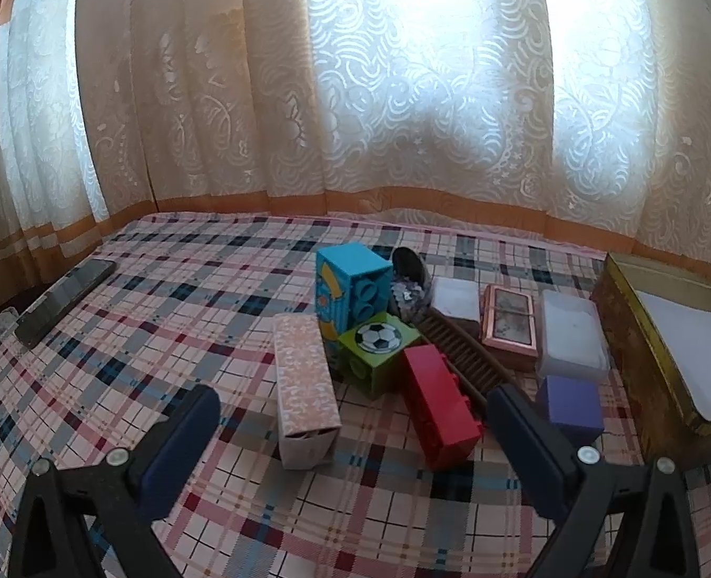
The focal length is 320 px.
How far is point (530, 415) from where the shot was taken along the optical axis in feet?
0.254

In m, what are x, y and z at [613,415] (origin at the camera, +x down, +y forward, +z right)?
(0.085, 0.153, 0.176)

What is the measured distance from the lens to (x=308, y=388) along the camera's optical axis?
0.143 m

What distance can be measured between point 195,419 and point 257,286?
21.3 centimetres

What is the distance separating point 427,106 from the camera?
1.099 ft

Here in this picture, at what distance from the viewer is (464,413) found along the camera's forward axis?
14.0 cm

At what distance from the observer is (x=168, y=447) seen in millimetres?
66

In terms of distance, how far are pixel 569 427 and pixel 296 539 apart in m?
0.153

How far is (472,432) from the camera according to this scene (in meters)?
0.131

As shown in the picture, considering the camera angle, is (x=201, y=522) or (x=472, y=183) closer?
(x=201, y=522)

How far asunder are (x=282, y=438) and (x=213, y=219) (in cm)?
39.3

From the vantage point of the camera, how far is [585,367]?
0.167 m

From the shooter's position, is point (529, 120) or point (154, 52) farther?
point (154, 52)

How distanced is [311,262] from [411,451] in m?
0.214

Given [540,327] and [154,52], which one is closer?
[540,327]

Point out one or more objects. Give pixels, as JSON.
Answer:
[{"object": "phone", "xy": [63, 302]}]

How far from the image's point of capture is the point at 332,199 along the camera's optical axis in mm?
401

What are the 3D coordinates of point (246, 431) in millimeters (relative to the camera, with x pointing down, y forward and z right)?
(82, 165, -63)
